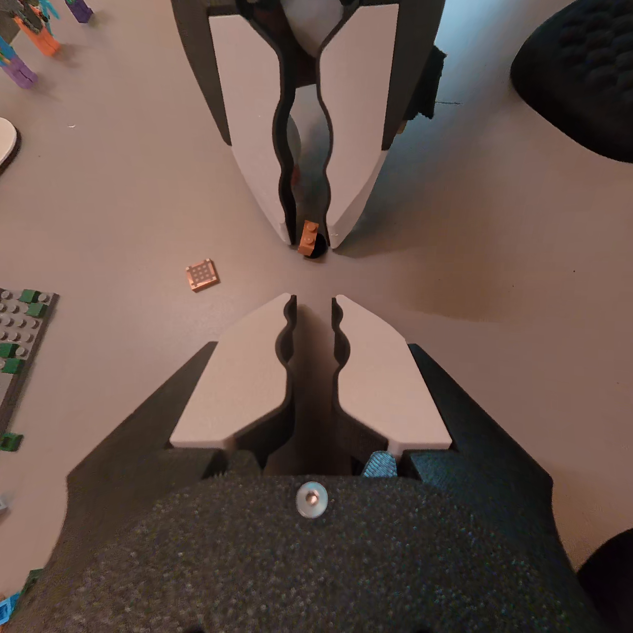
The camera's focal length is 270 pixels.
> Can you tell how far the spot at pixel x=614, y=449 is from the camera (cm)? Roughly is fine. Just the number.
12
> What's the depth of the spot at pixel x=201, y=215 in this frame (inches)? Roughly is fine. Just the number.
7
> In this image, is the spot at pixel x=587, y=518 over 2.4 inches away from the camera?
Yes
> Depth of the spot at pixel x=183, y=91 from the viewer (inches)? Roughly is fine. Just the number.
8
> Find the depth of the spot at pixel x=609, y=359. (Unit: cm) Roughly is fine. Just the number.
13
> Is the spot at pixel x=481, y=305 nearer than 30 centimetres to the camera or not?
Yes
